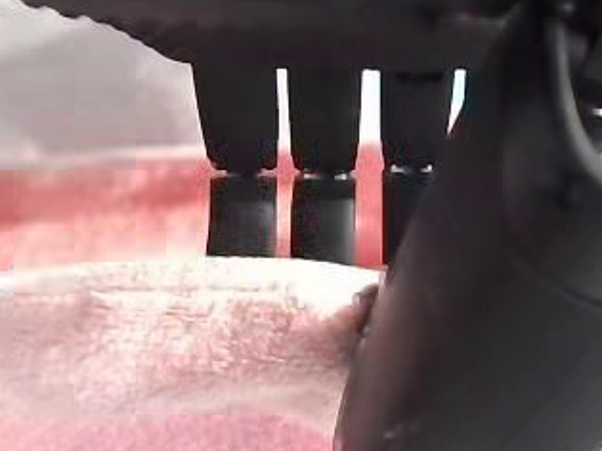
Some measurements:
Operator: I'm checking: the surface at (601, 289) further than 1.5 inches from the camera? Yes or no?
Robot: Yes
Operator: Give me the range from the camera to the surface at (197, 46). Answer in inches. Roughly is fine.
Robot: Looks like 4 inches.
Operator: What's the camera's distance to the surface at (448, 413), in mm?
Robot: Roughly 69 millimeters.
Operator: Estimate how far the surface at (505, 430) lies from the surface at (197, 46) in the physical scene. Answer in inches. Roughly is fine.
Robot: roughly 3 inches
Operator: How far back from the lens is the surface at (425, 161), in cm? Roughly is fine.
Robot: That's 13 centimeters.
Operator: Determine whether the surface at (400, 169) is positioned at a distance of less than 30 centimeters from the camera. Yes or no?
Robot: Yes
